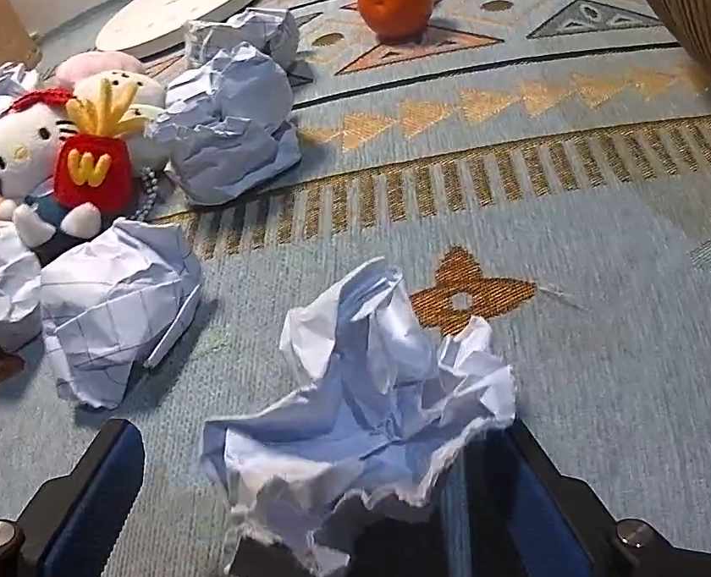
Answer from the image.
The Hello Kitty plush located at (44,168) and the crumpled white paper ball located at (364,416): which of them is farther from the lens?
Answer:
The Hello Kitty plush, I'd say.
Is it the case that the spot at (609,43) is closer to the camera than the spot at (372,472)?
Answer:
no
Is the spot at (502,244) further away from the camera than the spot at (590,381)?
Answer:
yes
What's the camera depth reading for the spot at (414,255)?
Answer:
It's about 174 millimetres away.
Need depth of the spot at (570,499) from the camera.
Answer:
80 millimetres or so.
How far from the camera would you say the spot at (276,472) is?
Answer:
Maybe 94 millimetres.
How far would I have to move to get from the crumpled white paper ball located at (364,416) to the Hello Kitty plush located at (44,168) in a straight line?
Answer:
Estimated: 193 millimetres.
What is the true 3D distance from the spot at (590,381) to the spot at (609,43)?
Answer:
It's about 182 millimetres.
